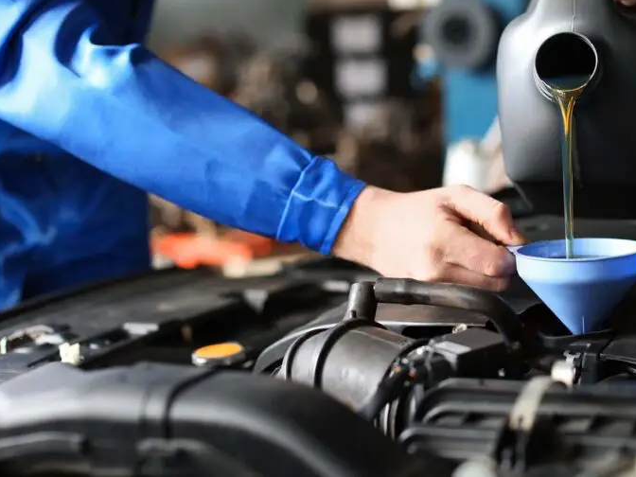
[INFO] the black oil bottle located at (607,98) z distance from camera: 150.8 centimeters
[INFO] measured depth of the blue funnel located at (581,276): 130.7 centimeters
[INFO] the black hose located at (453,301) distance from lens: 127.4 centimeters
